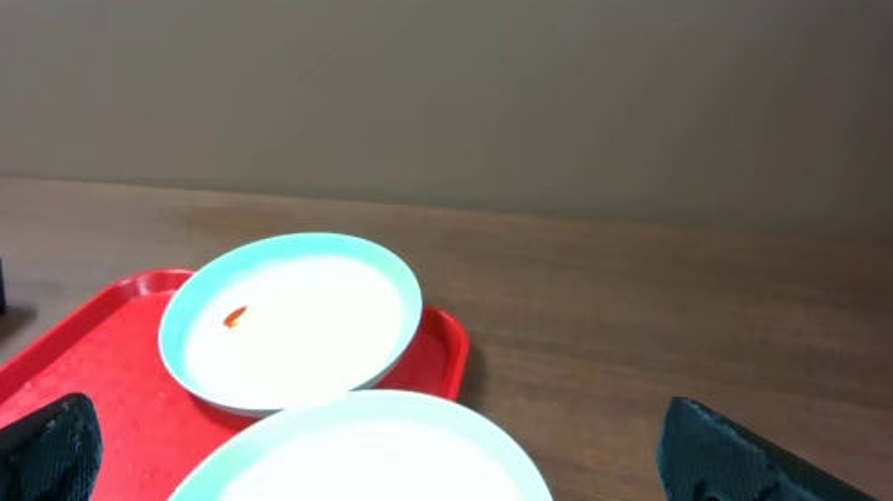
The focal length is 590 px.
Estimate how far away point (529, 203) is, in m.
0.618
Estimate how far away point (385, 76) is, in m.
0.599
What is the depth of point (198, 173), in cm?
70.7
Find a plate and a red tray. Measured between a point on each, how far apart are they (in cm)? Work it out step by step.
Plate: pixel (387, 462), depth ≈ 30.2 cm
Red tray: pixel (94, 356), depth ≈ 41.7 cm
Difference in the image plane ≈ 21.1 cm
Depth difference = 41.7 - 30.2 = 11.5 cm
Distance = √(difference in the image plane² + depth difference²) = √(21.1² + 11.5²) = 24.0 cm
